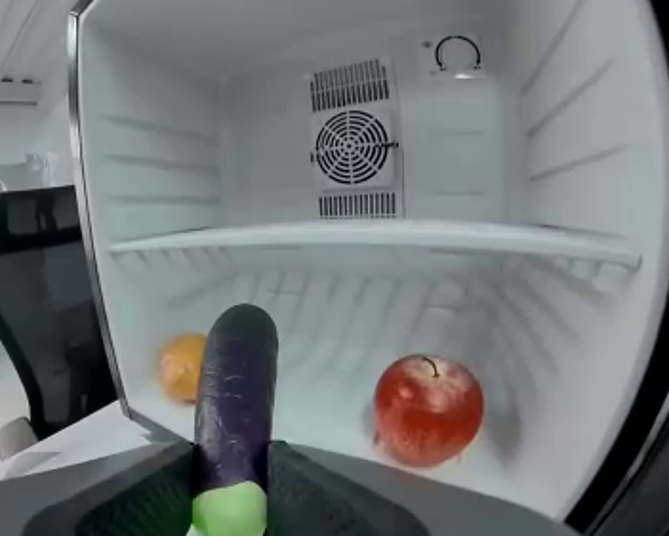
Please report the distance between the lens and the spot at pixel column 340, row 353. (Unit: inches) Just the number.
14.7
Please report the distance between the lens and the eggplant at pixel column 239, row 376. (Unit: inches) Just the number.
4.3
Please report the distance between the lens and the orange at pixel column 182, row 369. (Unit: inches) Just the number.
8.9
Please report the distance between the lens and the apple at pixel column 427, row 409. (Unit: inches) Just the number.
7.3
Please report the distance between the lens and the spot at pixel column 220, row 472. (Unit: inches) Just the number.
3.4
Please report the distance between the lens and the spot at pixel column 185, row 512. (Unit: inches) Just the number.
2.9
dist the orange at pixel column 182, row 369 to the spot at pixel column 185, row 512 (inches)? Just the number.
6.8
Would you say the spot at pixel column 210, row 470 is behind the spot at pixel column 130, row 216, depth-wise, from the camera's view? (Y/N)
N
